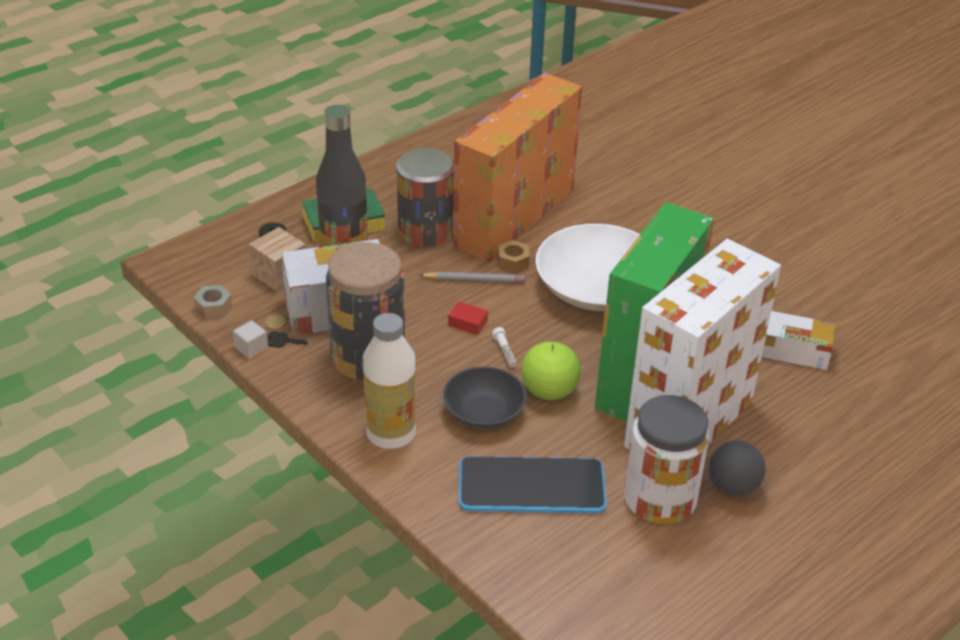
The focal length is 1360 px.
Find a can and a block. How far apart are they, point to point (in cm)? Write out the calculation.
Can: at (425, 197), depth ≈ 169.5 cm
Block: at (468, 318), depth ≈ 162.2 cm
Gap in the image plane ≈ 16.1 cm
Depth gap = 169.5 - 162.2 = 7.3 cm
Distance = √(gap in the image plane² + depth gap²) = √(16.1² + 7.3²) = 17.7 cm
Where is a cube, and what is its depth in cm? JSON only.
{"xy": [250, 339], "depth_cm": 156.8}
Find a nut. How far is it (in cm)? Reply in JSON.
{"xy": [513, 257], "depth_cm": 170.8}
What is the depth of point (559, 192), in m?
1.824
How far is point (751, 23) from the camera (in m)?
2.231
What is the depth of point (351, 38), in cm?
353.5
